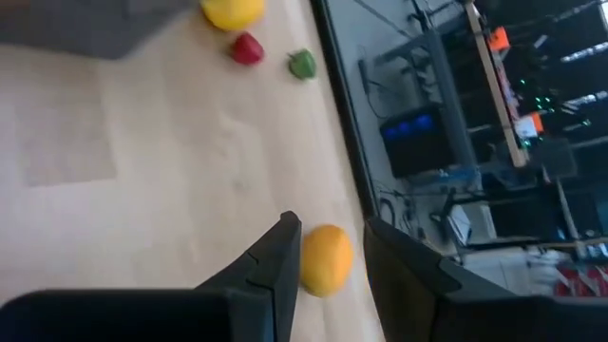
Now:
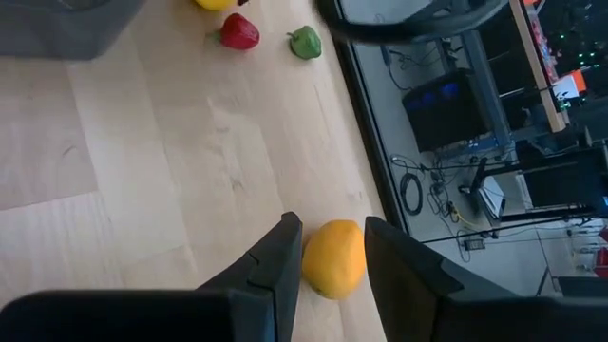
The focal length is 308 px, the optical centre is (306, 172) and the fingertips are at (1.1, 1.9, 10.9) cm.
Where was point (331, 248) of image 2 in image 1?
[320, 249]
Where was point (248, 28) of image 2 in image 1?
[255, 46]
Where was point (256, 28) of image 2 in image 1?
[262, 47]
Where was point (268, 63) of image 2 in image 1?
[270, 78]
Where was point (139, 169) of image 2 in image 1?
[153, 163]
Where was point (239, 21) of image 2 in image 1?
[249, 40]
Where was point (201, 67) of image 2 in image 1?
[213, 78]
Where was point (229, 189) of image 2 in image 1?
[231, 189]
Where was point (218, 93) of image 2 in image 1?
[225, 102]
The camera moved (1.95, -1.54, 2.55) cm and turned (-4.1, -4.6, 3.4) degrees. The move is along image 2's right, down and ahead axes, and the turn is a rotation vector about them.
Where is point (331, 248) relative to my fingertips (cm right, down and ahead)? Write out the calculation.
Same point in image 1: (320, 249)
Lens distortion: small
Corrected for the turn = (320, 249) rotated by (4.1, 4.6, -3.4) degrees = (348, 225)
Shift in y = 225 − 248 = -23 px
Pixels from centre = 225 − 172 = 53 px
Depth = (focal length × move down − pixels from centre × move ahead) ÷ shift = (308 × (-1.54) − 53 × 2.55) ÷ (-23) = (-474.32 − 135.15) ÷ (-23) = -609.47 ÷ (-23) = 26.5 cm
Right of the camera = (x − centre x) × depth ÷ focal length = (331 − 306) × 26.5 ÷ 308 = 2.2 cm
Down from the camera = (y − centre y) × depth ÷ focal length = (248 − 172) × 26.5 ÷ 308 = 6.5 cm
Offset = (right, down, depth) − fingertips = (2.2, 6.5, 26.5) − (1.1, 1.9, 10.9) = (1.1, 4.6, 15.6) cm
Between the fingers? no
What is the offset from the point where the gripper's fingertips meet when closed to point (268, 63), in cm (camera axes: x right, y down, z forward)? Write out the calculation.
Same point in image 1: (270, 78)
Lens distortion: small
Corrected for the turn = (270, 78) rotated by (4.1, 4.6, -3.4) degrees = (288, 56)
Shift in x = 288 − 268 = 20 px
Pixels from centre = 288 − 306 = -18 px
Depth = (focal length × move right − pixels from centre × move ahead) ÷ shift = (308 × 1.95 − (-18) × 2.55) ÷ 20 = (600.6 − (-45.9)) ÷ 20 = 646.5 ÷ 20 = 32.3 cm
Right of the camera = (x − centre x) × depth ÷ focal length = (268 − 306) × 32.3 ÷ 308 = -4.0 cm
Down from the camera = (y − centre y) × depth ÷ focal length = (63 − 172) × 32.3 ÷ 308 = -11.4 cm
Offset = (right, down, depth) − fingertips = (-4.0, -11.4, 32.3) − (1.1, 1.9, 10.9) = (-5.1, -13.3, 21.4) cm
Between the fingers? no
